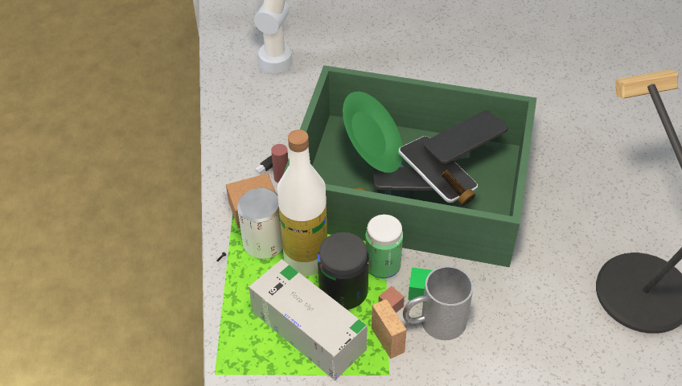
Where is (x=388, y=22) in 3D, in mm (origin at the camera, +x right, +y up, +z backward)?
(105, 375, -1938)

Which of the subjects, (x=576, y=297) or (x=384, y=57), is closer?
(x=576, y=297)

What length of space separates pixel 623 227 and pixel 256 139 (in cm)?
69.9

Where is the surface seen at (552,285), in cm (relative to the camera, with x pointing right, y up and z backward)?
(35.5, -15.5, -148.6)

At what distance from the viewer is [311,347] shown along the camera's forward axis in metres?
1.359

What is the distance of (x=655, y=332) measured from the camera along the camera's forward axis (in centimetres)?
141.5

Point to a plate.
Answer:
(372, 131)

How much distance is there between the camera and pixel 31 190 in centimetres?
269.2

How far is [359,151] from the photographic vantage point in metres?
1.517

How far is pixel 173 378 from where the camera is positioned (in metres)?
2.274

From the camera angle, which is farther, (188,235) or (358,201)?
(188,235)

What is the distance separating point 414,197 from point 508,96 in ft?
0.828

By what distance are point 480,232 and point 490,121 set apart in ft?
0.775

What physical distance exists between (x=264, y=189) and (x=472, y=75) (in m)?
0.577

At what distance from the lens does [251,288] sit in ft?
4.578

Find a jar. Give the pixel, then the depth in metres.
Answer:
[343,268], 1.370 metres

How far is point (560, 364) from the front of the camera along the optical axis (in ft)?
4.554

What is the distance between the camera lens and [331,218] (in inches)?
59.92

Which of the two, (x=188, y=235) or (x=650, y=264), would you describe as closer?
(x=650, y=264)
